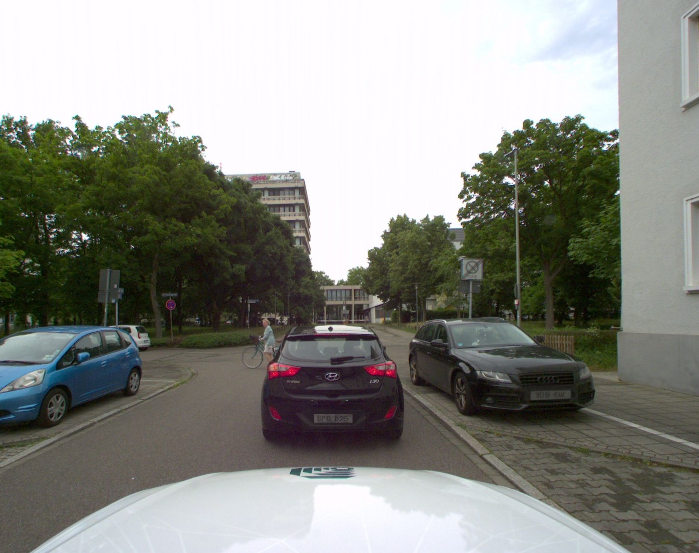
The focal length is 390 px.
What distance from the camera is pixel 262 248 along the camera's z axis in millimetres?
28714

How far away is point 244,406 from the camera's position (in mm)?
6913

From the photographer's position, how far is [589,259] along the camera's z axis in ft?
57.7

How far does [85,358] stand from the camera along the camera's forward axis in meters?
6.21

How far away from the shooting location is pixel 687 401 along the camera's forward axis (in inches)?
253

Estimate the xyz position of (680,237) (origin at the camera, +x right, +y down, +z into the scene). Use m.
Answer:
(5.68, -0.63, 7.47)

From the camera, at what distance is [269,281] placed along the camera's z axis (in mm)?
36509

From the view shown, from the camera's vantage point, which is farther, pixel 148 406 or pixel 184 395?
pixel 184 395

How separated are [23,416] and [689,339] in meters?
10.6

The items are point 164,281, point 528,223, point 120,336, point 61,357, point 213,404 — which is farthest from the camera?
point 164,281

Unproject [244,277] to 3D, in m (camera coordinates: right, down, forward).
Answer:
(-7.57, 0.09, 27.36)

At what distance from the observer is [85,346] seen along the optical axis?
282 inches

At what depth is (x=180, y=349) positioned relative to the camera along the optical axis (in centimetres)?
2184

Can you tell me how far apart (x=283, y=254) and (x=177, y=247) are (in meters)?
9.09

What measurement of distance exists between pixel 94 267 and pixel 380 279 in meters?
30.6

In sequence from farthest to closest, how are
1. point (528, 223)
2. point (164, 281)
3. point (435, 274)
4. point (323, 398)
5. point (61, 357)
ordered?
point (435, 274)
point (164, 281)
point (528, 223)
point (61, 357)
point (323, 398)

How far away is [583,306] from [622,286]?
26780 mm

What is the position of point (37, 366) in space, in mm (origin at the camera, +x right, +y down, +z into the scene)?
(-4823, 1354, 5514)

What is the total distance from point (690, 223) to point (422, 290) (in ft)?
115

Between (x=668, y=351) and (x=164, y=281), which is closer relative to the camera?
(x=668, y=351)

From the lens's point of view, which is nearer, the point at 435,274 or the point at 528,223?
the point at 528,223

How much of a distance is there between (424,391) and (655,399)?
12.0ft

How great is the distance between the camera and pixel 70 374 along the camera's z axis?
589cm
